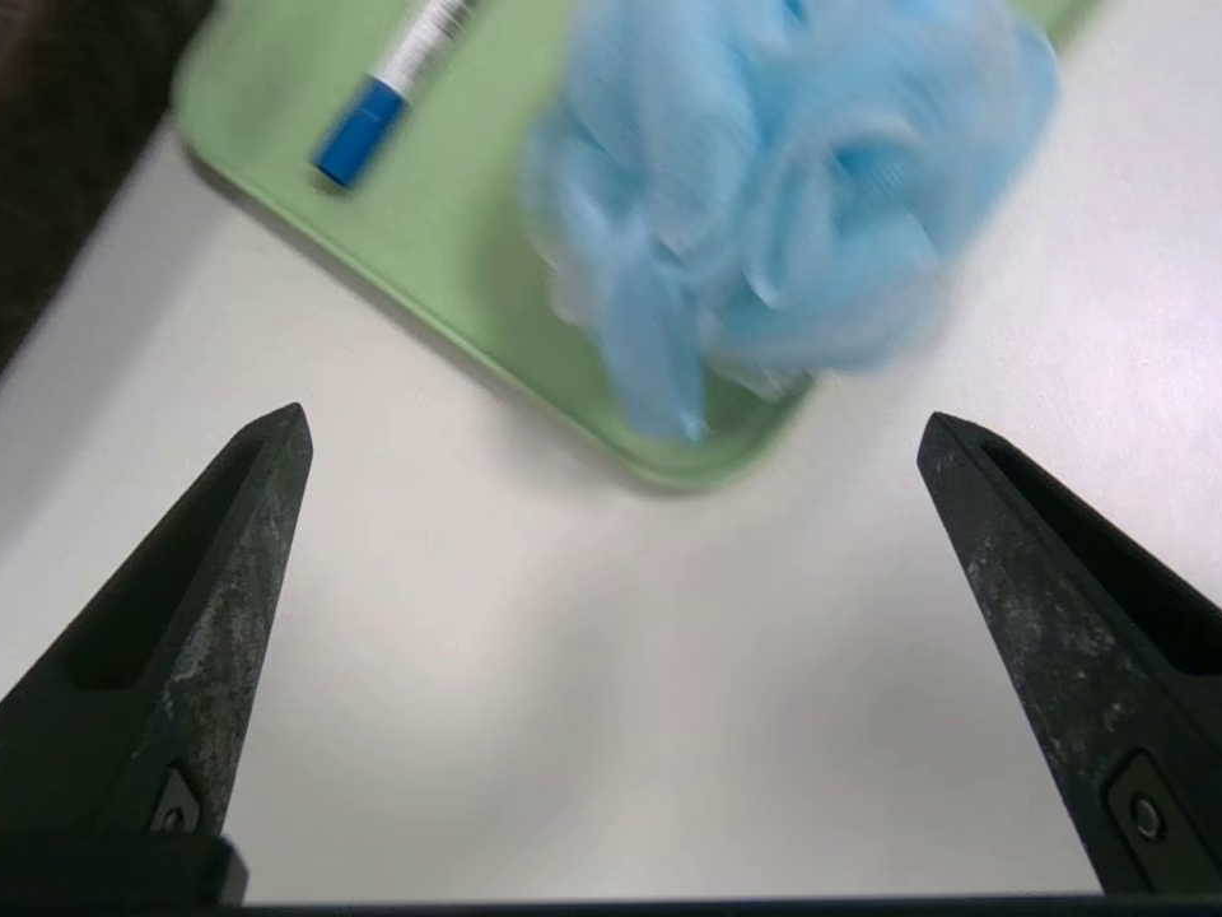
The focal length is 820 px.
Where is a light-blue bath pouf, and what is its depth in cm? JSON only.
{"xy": [775, 191], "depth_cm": 17.1}
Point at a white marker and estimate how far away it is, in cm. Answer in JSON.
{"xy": [392, 88], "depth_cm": 29.1}
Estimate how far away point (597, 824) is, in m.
0.263
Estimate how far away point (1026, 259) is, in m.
0.258
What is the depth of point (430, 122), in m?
0.303
